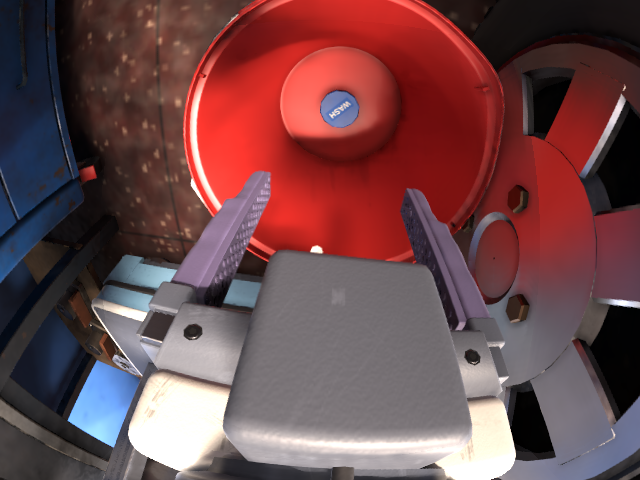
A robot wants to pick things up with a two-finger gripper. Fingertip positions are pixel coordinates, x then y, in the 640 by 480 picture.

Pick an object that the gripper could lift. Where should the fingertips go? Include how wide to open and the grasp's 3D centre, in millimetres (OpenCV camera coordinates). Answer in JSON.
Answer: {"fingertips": [[317, 108], [362, 113]], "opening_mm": 75, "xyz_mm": [32, -213, 428]}

